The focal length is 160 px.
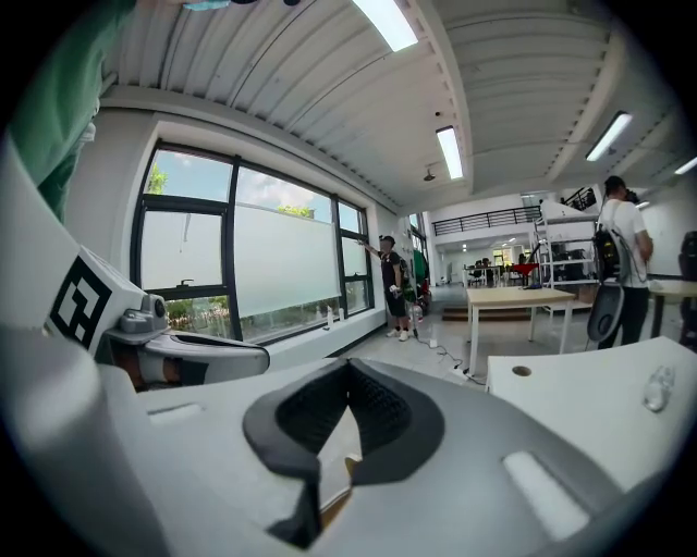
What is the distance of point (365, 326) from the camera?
8.843 feet

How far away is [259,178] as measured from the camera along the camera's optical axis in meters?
1.719

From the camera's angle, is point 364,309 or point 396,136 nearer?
point 396,136

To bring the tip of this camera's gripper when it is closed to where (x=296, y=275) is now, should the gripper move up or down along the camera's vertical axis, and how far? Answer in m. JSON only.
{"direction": "up", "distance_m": 0.094}

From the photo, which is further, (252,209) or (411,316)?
(411,316)

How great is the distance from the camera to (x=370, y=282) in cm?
338.9

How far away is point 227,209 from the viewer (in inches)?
53.78

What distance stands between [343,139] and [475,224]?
3788 millimetres

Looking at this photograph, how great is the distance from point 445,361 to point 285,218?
2.641 meters

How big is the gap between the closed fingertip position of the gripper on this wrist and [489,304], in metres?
1.612

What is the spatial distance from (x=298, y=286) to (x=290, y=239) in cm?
63.2

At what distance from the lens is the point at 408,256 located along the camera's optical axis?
327.7cm

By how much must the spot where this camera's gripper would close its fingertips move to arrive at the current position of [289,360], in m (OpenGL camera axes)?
(-0.640, -0.816, -1.474)

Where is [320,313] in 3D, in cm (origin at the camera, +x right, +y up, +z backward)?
(-43.8, -52.1, -238.9)

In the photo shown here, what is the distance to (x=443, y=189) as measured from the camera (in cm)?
316.4

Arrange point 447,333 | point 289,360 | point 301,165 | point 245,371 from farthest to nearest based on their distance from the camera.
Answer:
point 447,333 > point 301,165 > point 289,360 > point 245,371

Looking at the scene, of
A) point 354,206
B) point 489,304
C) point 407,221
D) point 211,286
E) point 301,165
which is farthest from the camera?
point 407,221

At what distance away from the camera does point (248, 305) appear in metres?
1.607

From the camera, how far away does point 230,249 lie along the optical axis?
54.61 inches

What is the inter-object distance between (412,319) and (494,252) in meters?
3.447

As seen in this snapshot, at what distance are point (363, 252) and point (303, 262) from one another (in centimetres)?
146.8

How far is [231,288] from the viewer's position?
1391mm

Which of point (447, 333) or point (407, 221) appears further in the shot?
point (407, 221)

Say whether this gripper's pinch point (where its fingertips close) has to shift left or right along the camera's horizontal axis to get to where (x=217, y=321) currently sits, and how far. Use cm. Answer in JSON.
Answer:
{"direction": "left", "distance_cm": 129.7}

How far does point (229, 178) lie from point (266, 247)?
90.0 cm

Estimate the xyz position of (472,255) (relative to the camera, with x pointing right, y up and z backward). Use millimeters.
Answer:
(3385, 662, -3942)

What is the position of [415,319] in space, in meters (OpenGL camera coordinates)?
(1.135, -0.706, -2.711)
